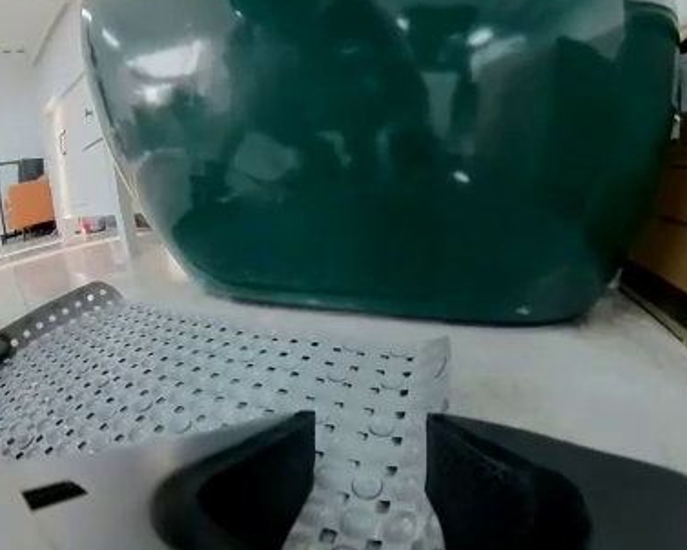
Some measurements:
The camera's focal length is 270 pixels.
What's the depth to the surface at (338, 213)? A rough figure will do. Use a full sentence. The camera is separated from the surface at (338, 213) by 32 centimeters.
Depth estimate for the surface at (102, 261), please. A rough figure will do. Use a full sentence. The depth of the surface at (102, 261) is 85 centimeters.
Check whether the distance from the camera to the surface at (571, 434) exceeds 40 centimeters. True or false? false
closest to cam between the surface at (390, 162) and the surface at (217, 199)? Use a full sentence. The nearer to the camera, of the surface at (390, 162) and the surface at (217, 199), is the surface at (390, 162).
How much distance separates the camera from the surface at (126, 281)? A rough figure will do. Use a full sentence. The camera depth at the surface at (126, 281) is 61 centimeters.
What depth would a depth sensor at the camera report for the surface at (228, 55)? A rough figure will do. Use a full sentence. The surface at (228, 55) sits 26 centimeters from the camera.
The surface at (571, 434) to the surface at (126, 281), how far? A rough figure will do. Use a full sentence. The surface at (571, 434) and the surface at (126, 281) are 87 centimeters apart.
